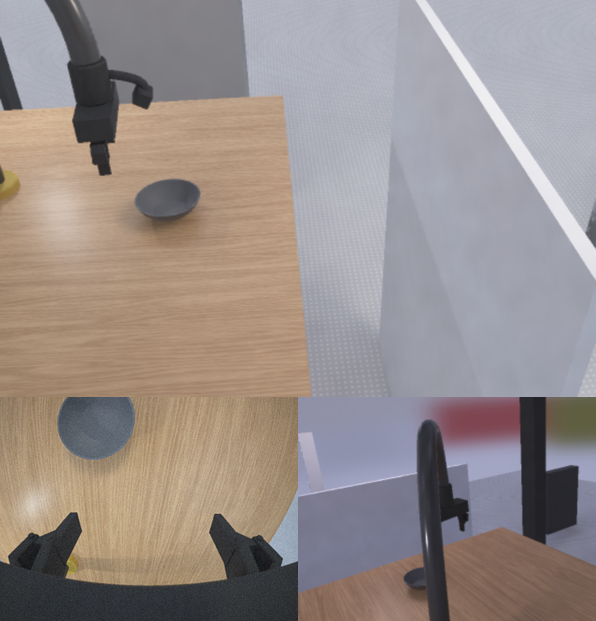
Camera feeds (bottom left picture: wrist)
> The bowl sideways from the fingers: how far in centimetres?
8.3 cm left
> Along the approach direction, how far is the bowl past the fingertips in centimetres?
approximately 16.7 cm
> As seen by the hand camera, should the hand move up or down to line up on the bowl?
up
